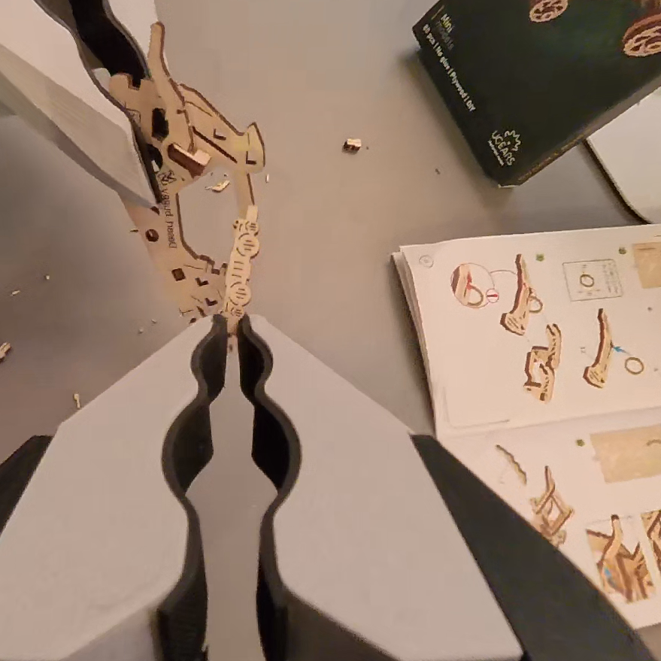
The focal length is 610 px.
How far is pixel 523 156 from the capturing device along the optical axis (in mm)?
301

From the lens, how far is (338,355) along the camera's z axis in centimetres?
26.5

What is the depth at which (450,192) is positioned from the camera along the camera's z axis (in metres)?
0.31

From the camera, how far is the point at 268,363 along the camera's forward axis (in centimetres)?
11.3

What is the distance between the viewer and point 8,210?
0.24 meters

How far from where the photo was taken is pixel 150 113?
0.18 metres

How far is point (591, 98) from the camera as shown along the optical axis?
281 millimetres

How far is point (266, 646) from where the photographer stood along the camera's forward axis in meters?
0.20

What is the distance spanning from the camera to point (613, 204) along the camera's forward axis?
1.137ft
